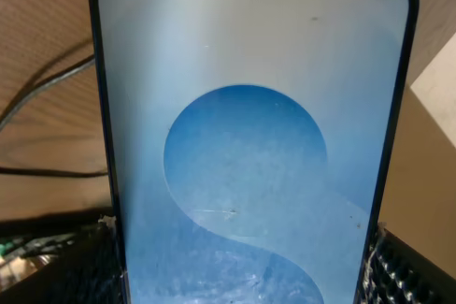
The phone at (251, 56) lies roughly 6 centimeters from the fingertips.
